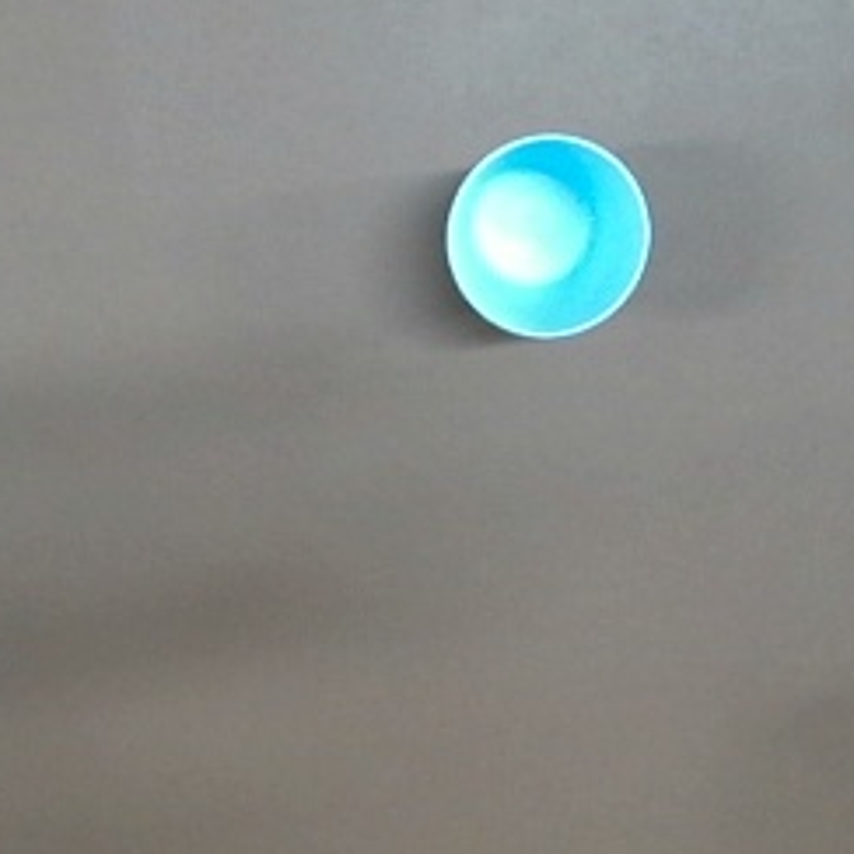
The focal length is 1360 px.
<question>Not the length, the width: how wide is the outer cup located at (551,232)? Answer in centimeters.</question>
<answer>8 centimeters</answer>
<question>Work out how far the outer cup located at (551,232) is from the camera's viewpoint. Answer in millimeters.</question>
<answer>577 millimeters</answer>
